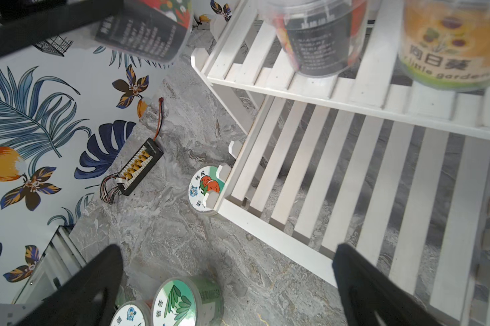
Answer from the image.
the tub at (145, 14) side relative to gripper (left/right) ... left
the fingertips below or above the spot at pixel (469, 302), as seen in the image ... above
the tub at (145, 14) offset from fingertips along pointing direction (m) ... 0.089
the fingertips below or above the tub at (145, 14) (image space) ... below
